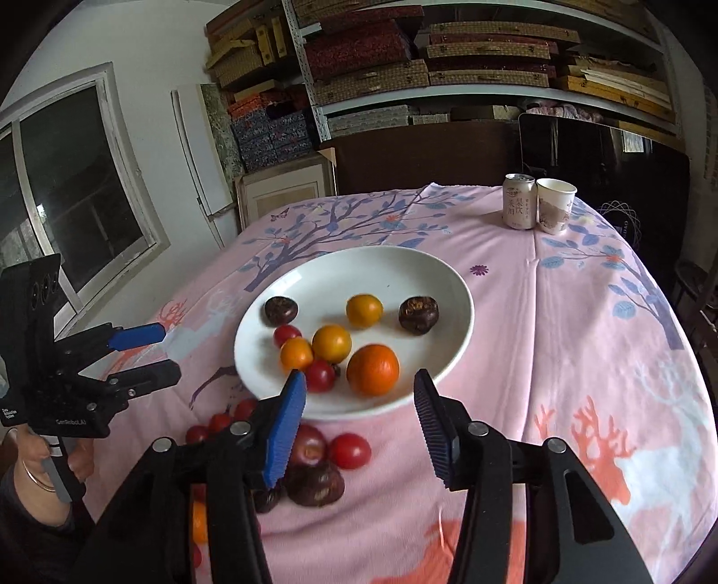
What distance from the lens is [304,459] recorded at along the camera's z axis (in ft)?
0.567

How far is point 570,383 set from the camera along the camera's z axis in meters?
0.187

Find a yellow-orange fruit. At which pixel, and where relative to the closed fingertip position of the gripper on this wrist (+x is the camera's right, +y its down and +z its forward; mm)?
(364, 310), offset (2, -32, 160)

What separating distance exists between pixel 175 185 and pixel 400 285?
1.425 metres

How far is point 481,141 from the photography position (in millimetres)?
934

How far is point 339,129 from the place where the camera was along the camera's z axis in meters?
1.163

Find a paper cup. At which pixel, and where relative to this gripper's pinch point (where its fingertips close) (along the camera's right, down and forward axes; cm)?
[555,205], offset (31.2, -20.0, 21.3)

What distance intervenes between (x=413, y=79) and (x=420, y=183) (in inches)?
19.55

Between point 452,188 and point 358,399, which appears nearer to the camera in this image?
point 358,399

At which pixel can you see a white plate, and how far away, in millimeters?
(404, 270), 350 millimeters

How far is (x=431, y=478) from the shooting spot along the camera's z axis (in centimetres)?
16.7

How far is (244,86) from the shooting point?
1191mm

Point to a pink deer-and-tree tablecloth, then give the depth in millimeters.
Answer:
[584,337], 214 millimeters

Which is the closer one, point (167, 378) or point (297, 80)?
point (167, 378)

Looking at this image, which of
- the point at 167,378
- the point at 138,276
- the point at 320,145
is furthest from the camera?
the point at 320,145

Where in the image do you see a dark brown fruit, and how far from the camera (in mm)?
(281, 310), 318 mm

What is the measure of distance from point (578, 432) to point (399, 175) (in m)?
1.232

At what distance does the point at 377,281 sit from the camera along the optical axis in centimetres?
35.9

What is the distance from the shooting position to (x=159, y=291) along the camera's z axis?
111.5 cm

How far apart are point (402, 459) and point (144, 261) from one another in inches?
56.80

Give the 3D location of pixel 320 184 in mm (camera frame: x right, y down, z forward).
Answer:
(-201, -598, 1256)

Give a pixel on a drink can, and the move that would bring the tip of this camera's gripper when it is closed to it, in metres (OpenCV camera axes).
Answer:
[519, 201], offset (0.262, -0.210, 0.251)

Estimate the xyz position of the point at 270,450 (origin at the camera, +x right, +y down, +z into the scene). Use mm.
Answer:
(-26, 42, 70)
